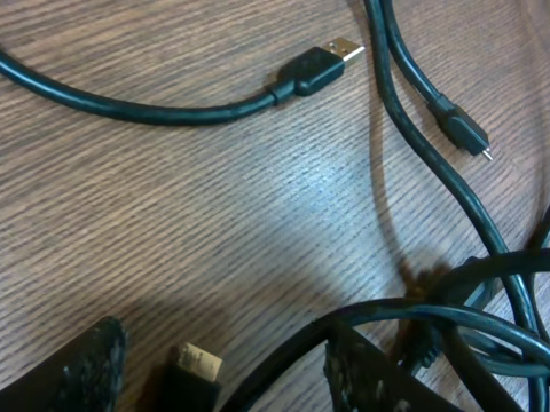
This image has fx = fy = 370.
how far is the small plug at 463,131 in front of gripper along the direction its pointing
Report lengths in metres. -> Around 0.087 m to go.
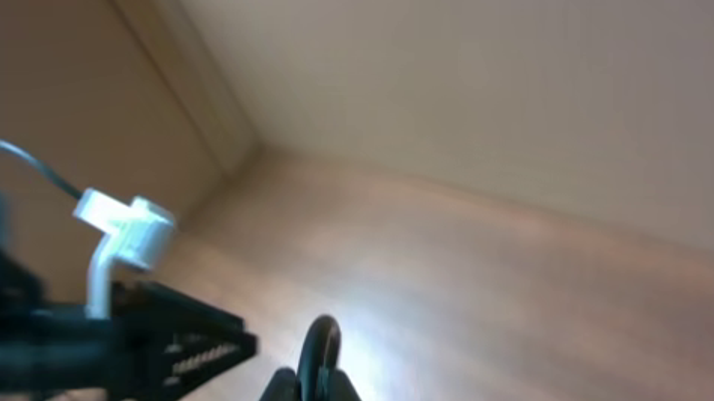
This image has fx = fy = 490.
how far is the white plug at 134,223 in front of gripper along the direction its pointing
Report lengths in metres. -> Around 0.199 m to go.
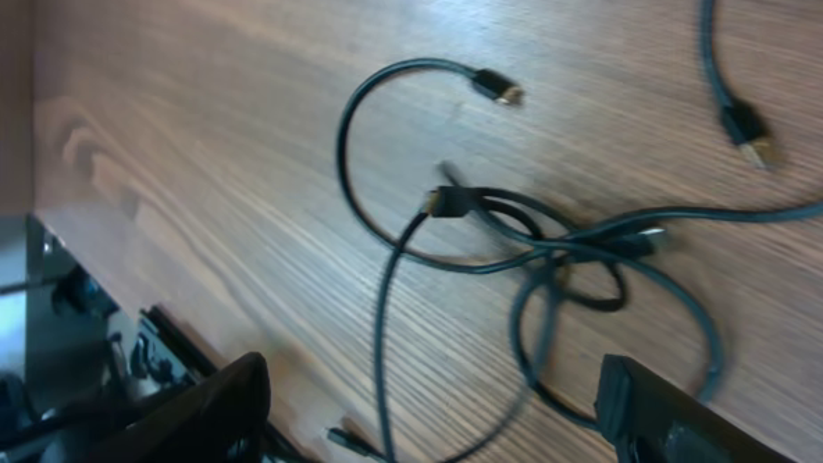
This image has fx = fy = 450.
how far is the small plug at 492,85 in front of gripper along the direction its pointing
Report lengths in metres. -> Around 0.210 m to go.
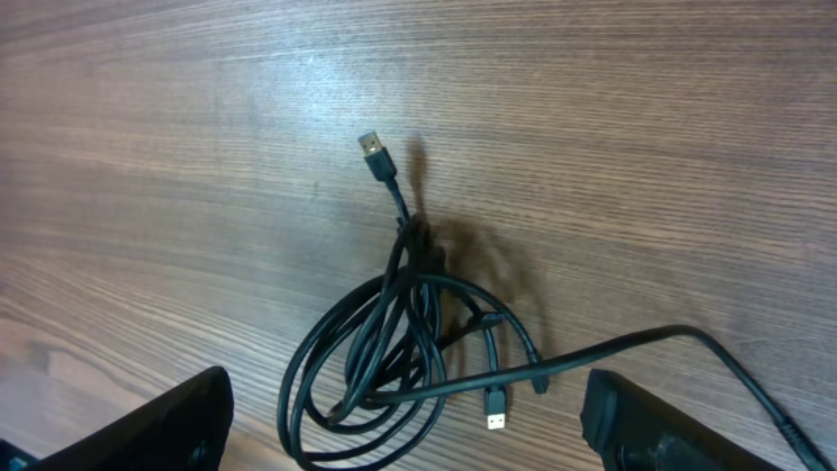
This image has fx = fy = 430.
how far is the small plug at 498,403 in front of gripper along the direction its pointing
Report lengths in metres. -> Around 0.143 m to go.
